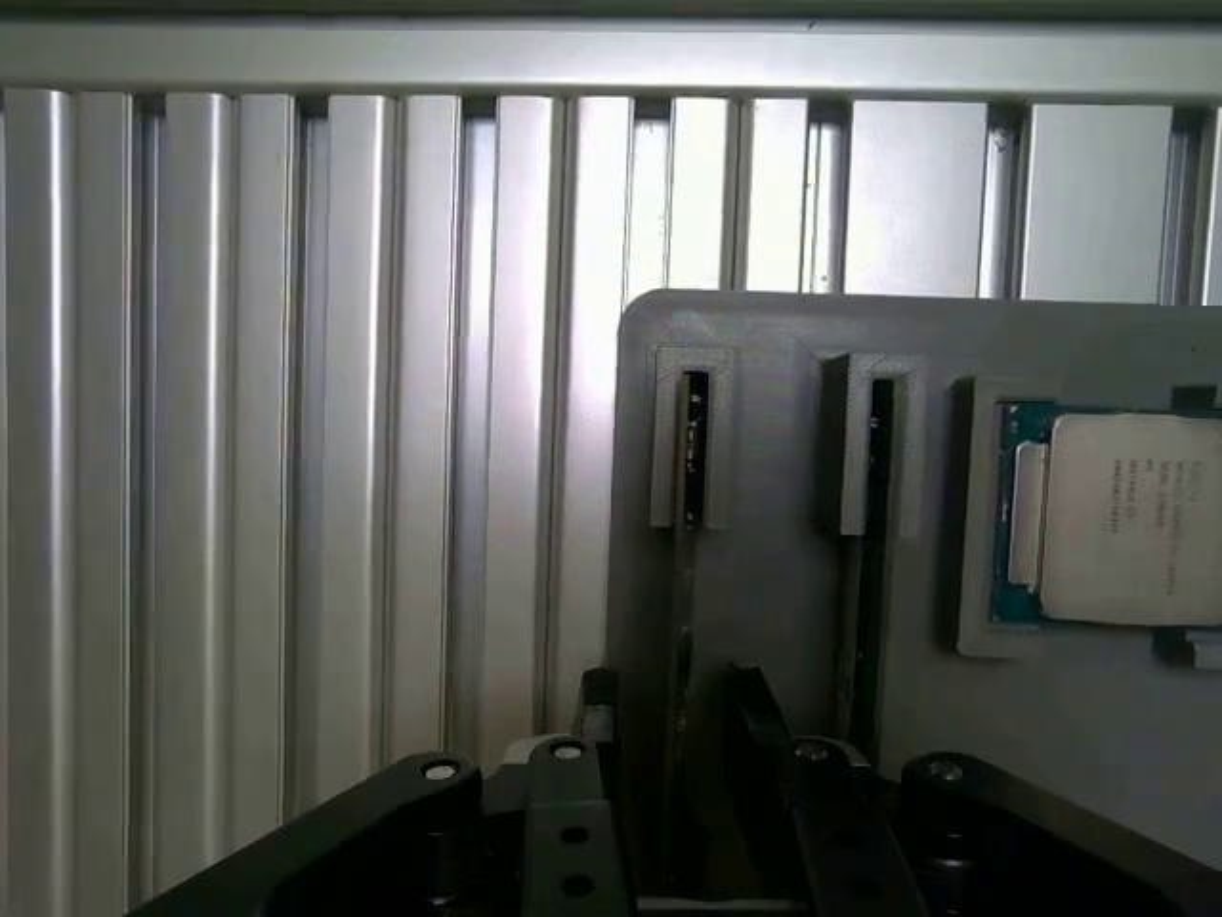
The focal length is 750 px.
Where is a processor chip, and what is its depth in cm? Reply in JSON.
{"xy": [1125, 516], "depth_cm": 14.9}
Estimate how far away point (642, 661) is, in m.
0.17
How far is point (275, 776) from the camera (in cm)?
18.2
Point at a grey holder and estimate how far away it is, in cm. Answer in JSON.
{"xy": [766, 629], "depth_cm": 16.7}
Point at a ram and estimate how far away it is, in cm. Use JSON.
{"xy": [692, 449], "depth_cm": 14.5}
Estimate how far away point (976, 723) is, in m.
0.17
